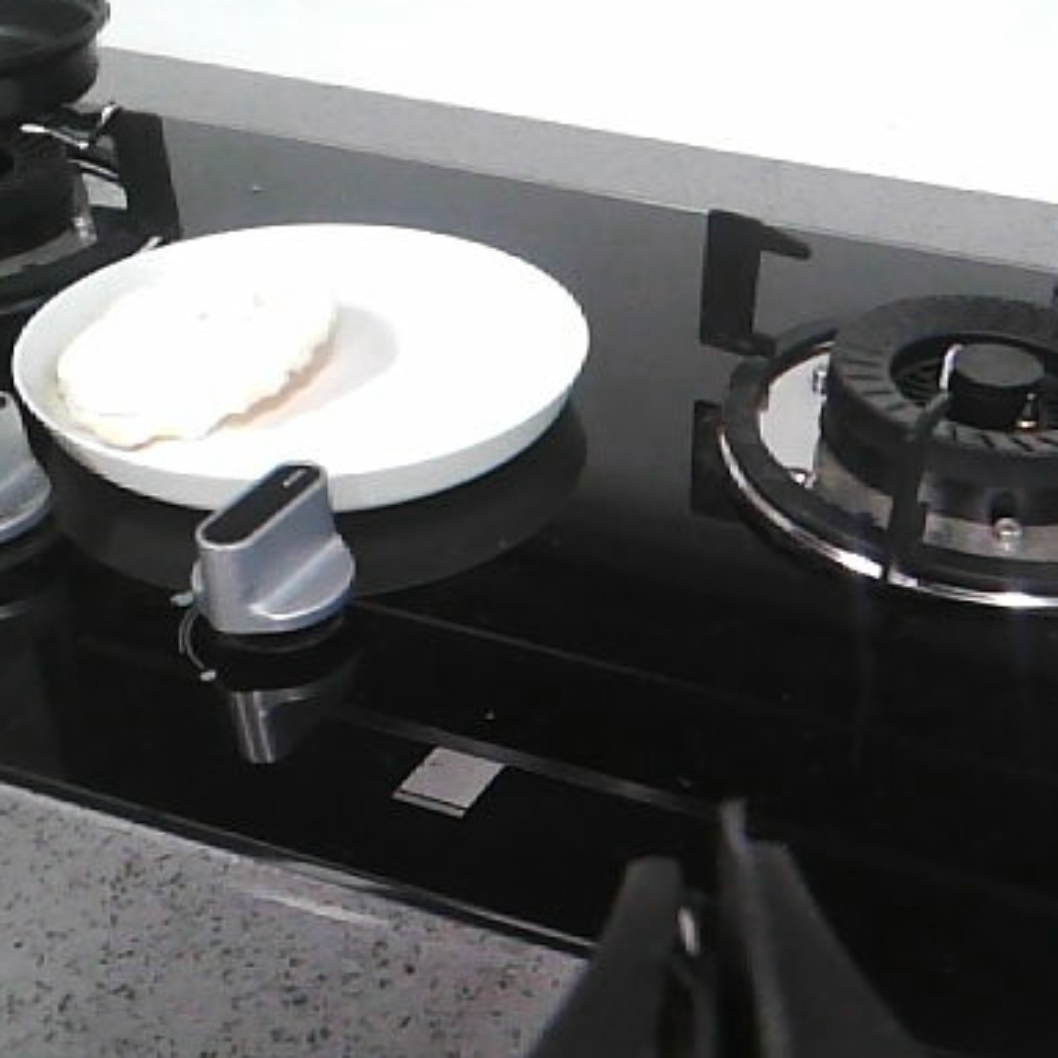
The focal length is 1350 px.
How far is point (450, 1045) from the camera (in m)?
0.275
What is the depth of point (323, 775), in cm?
32.8
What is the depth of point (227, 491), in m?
0.396
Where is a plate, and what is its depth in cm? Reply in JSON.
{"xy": [458, 345], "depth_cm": 49.1}
